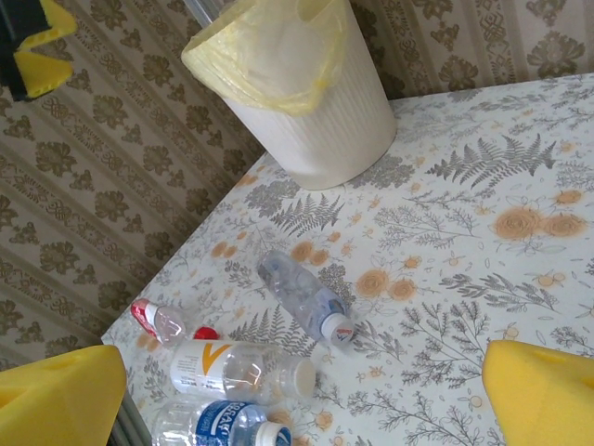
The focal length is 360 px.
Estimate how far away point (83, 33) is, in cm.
69.4
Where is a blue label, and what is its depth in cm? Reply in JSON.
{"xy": [217, 418], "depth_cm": 35.1}
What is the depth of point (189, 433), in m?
0.362
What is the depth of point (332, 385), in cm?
38.1
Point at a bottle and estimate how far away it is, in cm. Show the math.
Pixel: (316, 307)
Opposite edges: (291, 314), (321, 283)
Apparent size = √((321 - 291)² + (314 - 283)²) = 43 px
Physical size ≈ 5.1 cm
Distance from the camera = focal length · physical size / apparent size = 360 · 5.1 / 43 = 42.7 cm
